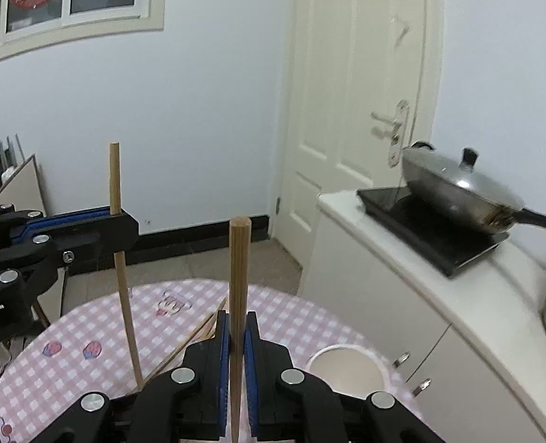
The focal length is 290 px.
Relative to the camera, pixel (82, 331) sits at a depth of 33.0 centimetres.
Relative to the camera, the pink cup @ (346, 367) sits at a depth of 26.0 centimetres.
Relative to the camera, pixel (93, 132) sits at a depth of 123.1 centimetres.
Relative to the camera, pixel (105, 329) sits at a depth of 34.5 centimetres.
Relative to the camera, pixel (430, 212) sits at a depth of 57.7 centimetres.
Relative to the camera, pixel (5, 330) sits at a depth of 5.5 centimetres.
The real-world distance between the pink cup @ (346, 367) and pixel (5, 330) is approximately 28.1 centimetres.
